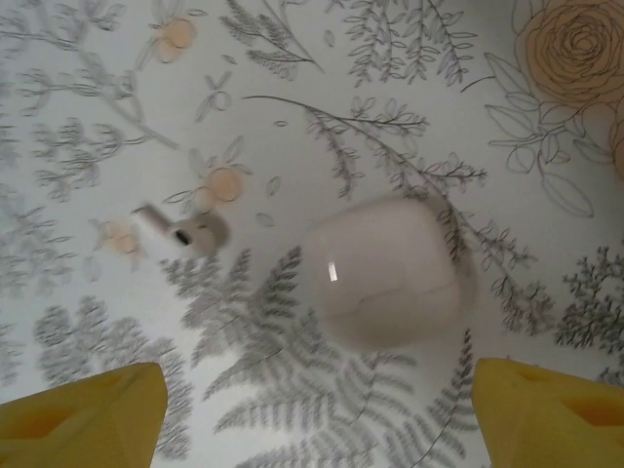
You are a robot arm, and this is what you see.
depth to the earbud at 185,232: 0.12 m
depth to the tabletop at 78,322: 0.15 m
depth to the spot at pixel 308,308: 0.14 m
